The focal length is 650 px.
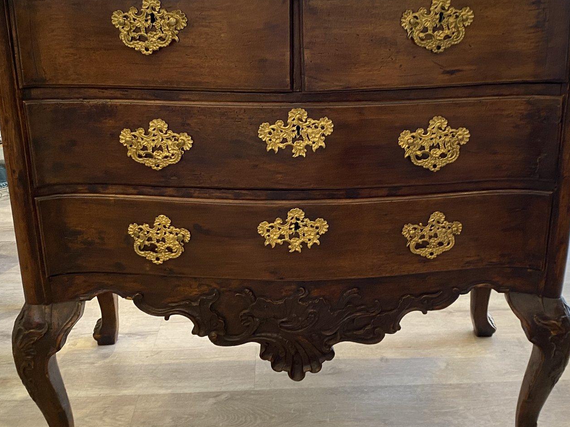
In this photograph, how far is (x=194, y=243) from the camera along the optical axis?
1.15m

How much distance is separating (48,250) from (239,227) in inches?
13.8

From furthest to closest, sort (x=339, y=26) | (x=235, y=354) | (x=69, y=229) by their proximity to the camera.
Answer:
(x=235, y=354) > (x=69, y=229) > (x=339, y=26)

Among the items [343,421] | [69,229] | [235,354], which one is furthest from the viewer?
[235,354]

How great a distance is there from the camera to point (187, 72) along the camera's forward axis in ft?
3.37

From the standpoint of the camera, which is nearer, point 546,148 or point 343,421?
point 546,148

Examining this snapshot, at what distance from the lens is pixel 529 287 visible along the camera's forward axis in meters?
1.21

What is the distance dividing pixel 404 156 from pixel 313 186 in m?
0.16

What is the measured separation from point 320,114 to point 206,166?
0.21 meters

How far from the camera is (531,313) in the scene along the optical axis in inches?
48.0

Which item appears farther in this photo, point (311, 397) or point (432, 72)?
point (311, 397)

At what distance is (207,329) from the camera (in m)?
1.24

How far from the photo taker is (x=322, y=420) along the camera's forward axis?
60.6 inches

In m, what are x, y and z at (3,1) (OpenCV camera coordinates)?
(-0.44, -0.33, 1.00)

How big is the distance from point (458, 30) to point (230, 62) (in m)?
0.36

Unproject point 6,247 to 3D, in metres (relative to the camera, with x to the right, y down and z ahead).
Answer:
(-1.04, 0.13, 2.47)

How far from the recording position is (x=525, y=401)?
1316 mm

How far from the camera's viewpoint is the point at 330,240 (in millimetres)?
1136

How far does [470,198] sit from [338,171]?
24 cm

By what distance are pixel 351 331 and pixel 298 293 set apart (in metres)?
0.13

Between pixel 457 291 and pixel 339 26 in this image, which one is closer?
pixel 339 26

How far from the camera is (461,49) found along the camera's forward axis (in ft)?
3.33

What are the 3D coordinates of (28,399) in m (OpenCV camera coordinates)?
(-0.63, 0.46, 1.64)
